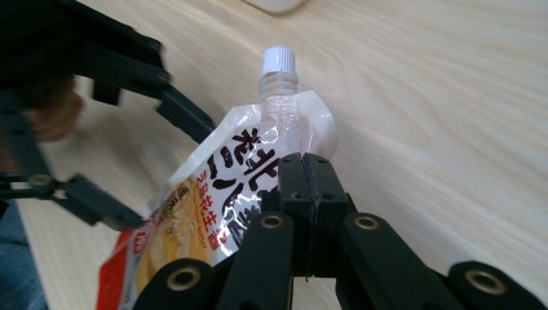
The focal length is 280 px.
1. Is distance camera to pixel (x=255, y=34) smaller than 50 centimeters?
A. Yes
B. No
A. Yes
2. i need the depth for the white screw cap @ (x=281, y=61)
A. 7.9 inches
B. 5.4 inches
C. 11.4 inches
B. 5.4 inches
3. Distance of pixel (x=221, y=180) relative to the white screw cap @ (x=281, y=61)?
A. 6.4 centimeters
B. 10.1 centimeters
A. 6.4 centimeters
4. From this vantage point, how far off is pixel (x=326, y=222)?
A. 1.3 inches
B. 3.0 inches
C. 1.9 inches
B. 3.0 inches
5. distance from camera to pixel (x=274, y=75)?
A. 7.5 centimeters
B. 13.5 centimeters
B. 13.5 centimeters
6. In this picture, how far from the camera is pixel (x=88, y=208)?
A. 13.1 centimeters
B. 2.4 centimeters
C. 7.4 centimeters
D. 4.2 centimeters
A. 13.1 centimeters
